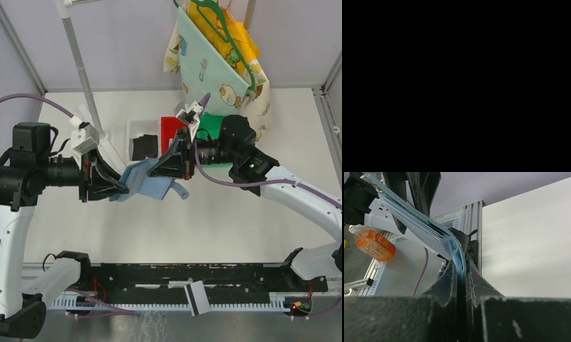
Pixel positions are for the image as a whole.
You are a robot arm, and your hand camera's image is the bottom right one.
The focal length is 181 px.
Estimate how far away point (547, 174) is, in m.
0.639
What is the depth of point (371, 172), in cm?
16.7
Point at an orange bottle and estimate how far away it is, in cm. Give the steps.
Location: (373, 244)
Opposite edges: (365, 252), (379, 232)
Span in pixels = sqrt((379 - 365)**2 + (252 - 232)**2) = 24 px
Actual span ~ 10.4 cm
Depth = focal length * actual span / span in pixels = 181 * 10.4 / 24 = 78.4 cm
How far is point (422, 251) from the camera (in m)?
0.735
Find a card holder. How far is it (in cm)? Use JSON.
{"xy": [422, 223], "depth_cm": 12.4}
